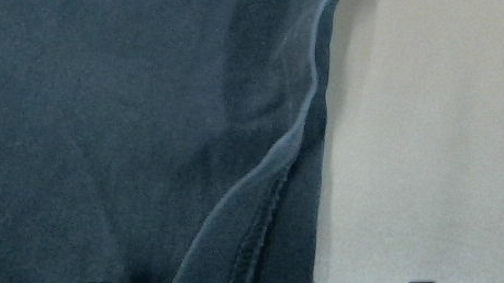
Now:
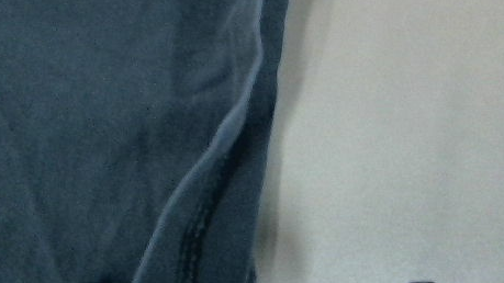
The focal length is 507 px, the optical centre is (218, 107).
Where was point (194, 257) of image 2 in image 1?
[252, 268]
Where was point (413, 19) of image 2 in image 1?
[448, 42]
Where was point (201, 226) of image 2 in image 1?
[261, 243]
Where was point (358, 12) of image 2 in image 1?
[397, 36]
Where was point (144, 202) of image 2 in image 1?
[203, 217]
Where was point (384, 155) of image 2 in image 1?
[424, 172]
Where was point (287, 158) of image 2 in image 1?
[333, 175]
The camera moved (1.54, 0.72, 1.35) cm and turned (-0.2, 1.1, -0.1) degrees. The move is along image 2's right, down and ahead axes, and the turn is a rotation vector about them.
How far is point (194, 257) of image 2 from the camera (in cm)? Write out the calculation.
Match in image 1: (252, 268)
Lens distortion: small
Corrected for the turn = (252, 268) rotated by (0.2, -1.1, 0.1) degrees = (242, 266)
Disparity in x = 242 − 194 = 48 px
Pixels from centre = 242 − 218 = 24 px
Depth = (focal length × move right − pixels from centre × move ahead) / disparity = (507 × 1.54 − 24 × 1.35) / 48 = (780.78 − 32.4) / 48 = 748.38 / 48 = 15.6 cm
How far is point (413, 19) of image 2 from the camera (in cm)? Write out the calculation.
Match in image 1: (448, 42)
Lens distortion: small
Corrected for the turn = (448, 42) rotated by (0.2, -1.1, 0.1) degrees = (437, 41)
Disparity in x = 437 − 413 = 24 px
Pixels from centre = 437 − 218 = 219 px
Depth = (focal length × move right − pixels from centre × move ahead) / disparity = (507 × 1.54 − 219 × 1.35) / 24 = (780.78 − 295.65) / 24 = 485.13 / 24 = 20.2 cm
